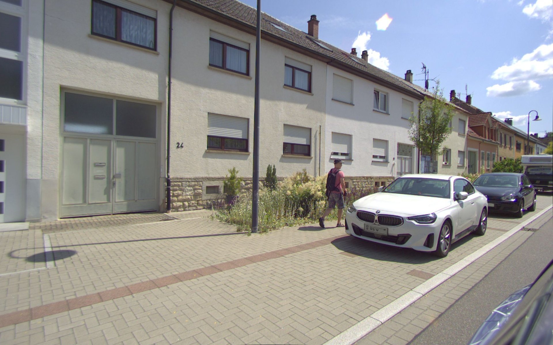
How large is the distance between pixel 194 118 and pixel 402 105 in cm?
1477

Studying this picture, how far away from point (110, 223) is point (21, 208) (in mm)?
2141

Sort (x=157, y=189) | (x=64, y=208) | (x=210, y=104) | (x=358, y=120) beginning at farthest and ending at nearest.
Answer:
(x=358, y=120), (x=210, y=104), (x=157, y=189), (x=64, y=208)

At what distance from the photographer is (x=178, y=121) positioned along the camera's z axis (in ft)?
31.2

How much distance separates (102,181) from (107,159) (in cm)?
64

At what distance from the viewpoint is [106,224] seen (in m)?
7.29

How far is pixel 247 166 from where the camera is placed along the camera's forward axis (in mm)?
11276

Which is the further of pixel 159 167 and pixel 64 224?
pixel 159 167

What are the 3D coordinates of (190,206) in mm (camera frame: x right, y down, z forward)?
(-2813, 1232, 9733)

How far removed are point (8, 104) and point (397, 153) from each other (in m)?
18.6

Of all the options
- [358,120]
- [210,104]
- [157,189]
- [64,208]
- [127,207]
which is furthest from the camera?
[358,120]

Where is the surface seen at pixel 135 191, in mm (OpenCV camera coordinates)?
(-4283, 662, 8934)

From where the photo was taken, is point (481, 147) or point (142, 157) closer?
point (142, 157)

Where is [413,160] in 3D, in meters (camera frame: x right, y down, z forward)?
(10.05, -0.62, 20.44)

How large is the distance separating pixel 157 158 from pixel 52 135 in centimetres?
280

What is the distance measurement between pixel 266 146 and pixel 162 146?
4220 millimetres

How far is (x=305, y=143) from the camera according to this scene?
43.8 feet

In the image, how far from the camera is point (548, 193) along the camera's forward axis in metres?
19.2

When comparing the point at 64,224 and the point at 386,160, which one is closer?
the point at 64,224

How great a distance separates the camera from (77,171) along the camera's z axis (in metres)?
8.02

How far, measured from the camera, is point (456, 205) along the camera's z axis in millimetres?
5475

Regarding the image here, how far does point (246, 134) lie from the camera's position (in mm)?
11336

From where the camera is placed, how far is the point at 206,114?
10.2 meters
